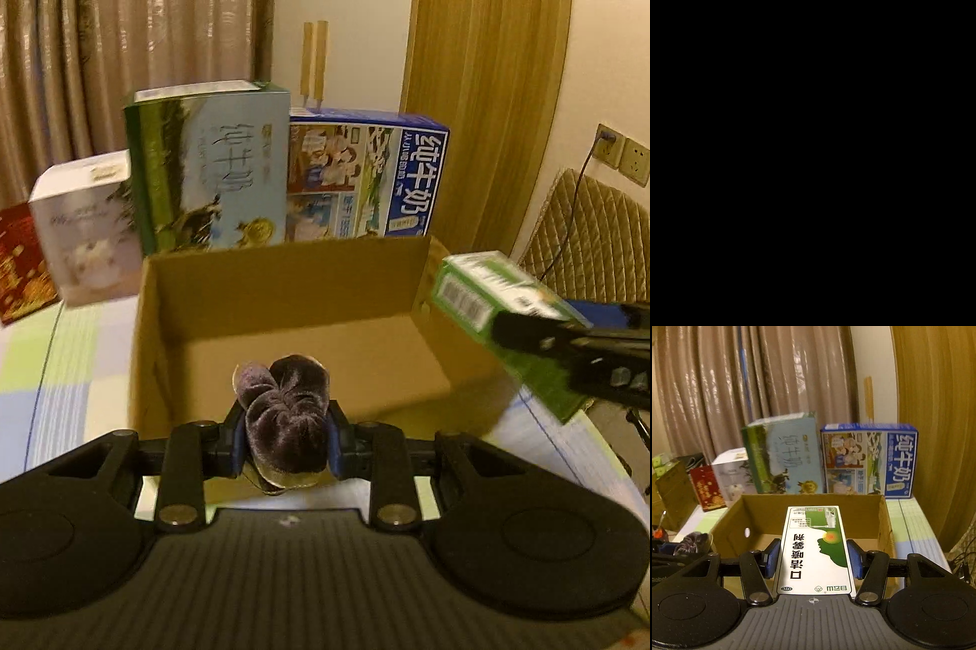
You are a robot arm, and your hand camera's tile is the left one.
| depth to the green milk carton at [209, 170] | 41 cm. |
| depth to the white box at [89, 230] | 39 cm. |
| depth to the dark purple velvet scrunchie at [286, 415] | 13 cm. |
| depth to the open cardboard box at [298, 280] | 41 cm. |
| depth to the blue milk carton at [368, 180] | 55 cm. |
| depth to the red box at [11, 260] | 36 cm. |
